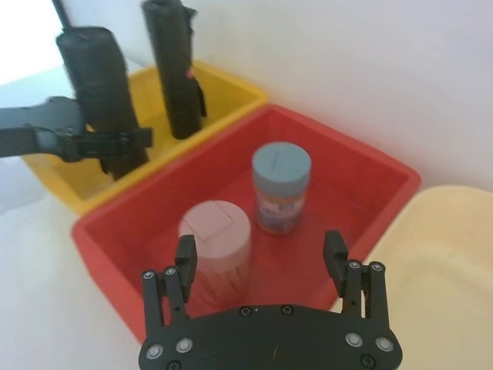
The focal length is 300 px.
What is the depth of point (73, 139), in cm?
24.1
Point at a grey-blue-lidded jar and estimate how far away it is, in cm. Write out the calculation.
Pixel: (281, 163)
Edges: (255, 188), (306, 188)
Span in pixels = 306 - 255 = 51 px
True span ≈ 4.2 cm
Distance = focal length * true span / span in pixels = 300 * 4.2 / 51 = 24.7 cm
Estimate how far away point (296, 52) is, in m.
0.33
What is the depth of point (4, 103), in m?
0.48
